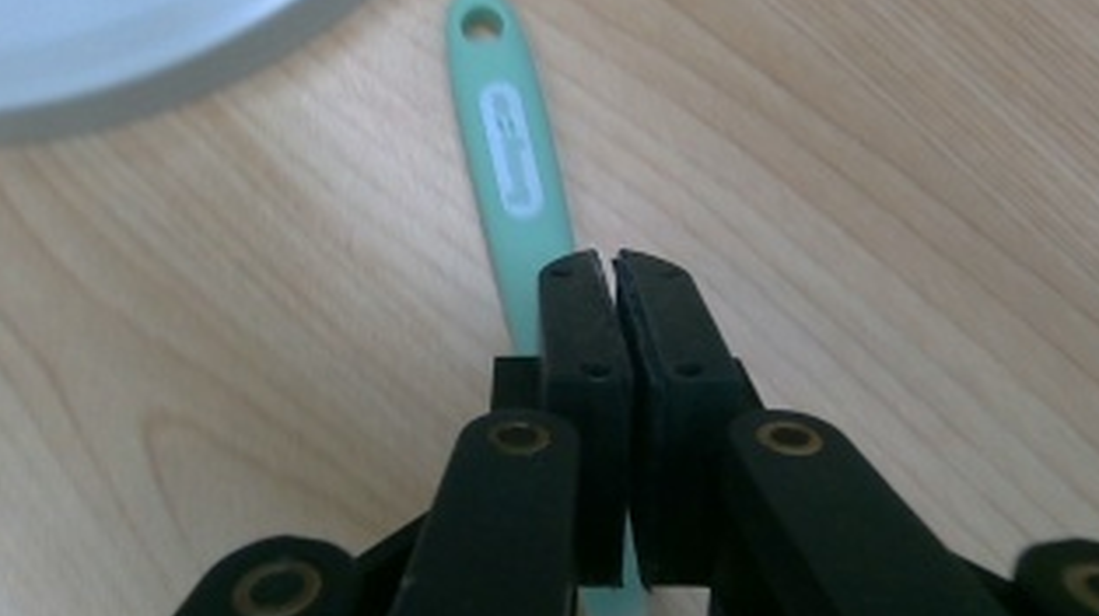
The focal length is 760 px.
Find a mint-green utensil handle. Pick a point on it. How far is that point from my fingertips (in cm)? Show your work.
Where the fingertips would meet: pixel (601, 309), depth ≈ 11.2 cm
Mint-green utensil handle: pixel (495, 75), depth ≈ 13.5 cm
Ahead = object depth − fingertip depth = 13.5 − 11.2 = 2.3 cm
Right of the fingertips ≈ -1.7 cm
Down from the fingertips ≈ -4.0 cm
Distance = √(ahead² + right² + down²) = √(2.3² + (-1.7)² + (-4.0)²) = 4.9 cm
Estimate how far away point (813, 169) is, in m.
0.14
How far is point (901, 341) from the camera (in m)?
0.13
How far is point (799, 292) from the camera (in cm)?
13.4
